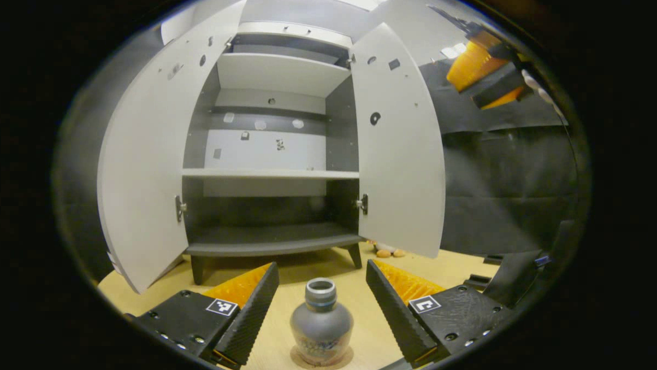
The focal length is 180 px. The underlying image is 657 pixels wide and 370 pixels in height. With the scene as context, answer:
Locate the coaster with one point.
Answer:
(343, 360)

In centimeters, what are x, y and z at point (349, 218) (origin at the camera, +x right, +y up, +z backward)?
(6.6, -12.0, -53.5)

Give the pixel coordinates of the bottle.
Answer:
(321, 326)

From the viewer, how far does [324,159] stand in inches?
29.09

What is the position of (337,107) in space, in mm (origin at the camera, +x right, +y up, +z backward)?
(36, 337, -614)

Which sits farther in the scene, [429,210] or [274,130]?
[274,130]

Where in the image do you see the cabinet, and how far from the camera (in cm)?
[272,244], 39.9 cm

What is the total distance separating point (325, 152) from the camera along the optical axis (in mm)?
720

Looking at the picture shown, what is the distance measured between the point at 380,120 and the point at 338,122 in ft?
0.824

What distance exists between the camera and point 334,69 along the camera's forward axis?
0.489 meters

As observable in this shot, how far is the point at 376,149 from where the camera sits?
16.14 inches

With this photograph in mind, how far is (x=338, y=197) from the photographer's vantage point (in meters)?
0.598

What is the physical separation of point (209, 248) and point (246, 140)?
45.9 centimetres

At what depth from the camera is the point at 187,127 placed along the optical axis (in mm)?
266

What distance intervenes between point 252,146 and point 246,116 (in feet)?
0.488

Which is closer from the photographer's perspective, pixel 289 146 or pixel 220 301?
pixel 220 301

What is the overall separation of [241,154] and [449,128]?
1105mm

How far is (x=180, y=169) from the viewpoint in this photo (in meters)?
0.264

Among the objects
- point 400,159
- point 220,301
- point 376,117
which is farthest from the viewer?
point 376,117

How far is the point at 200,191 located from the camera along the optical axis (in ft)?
1.476
